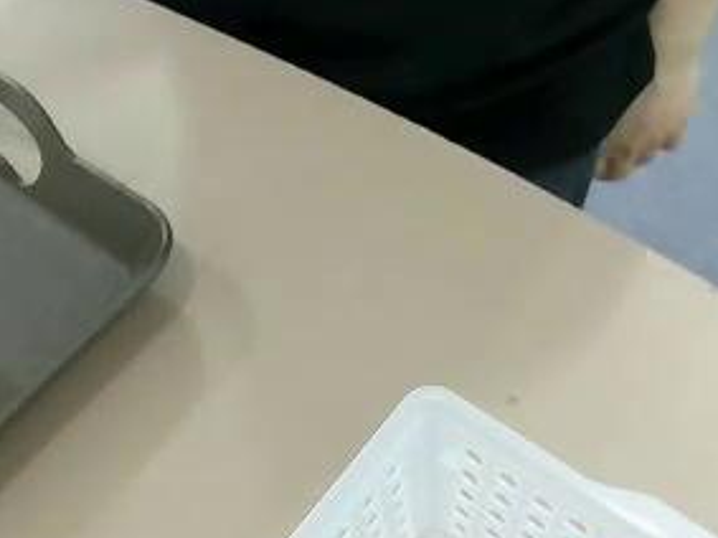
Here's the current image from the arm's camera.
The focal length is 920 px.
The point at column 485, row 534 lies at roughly 293mm from the camera.
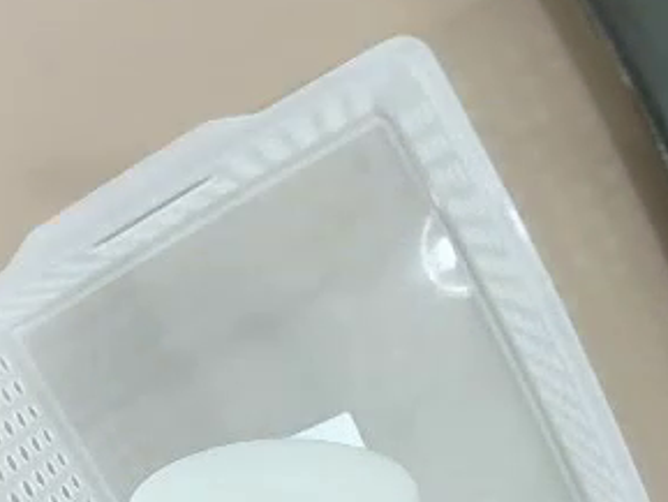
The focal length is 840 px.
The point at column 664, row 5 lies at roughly 327mm from the camera.
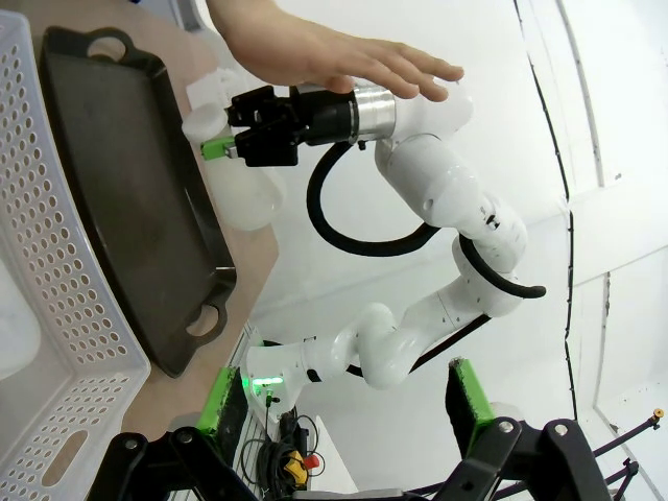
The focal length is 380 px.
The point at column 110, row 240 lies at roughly 376mm from the camera.
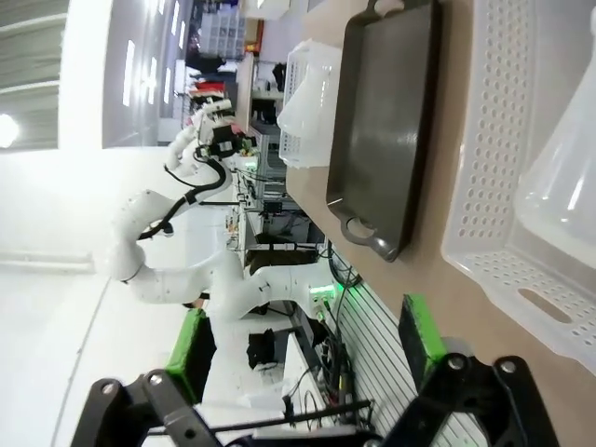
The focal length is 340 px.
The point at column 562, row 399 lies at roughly 207mm from the camera.
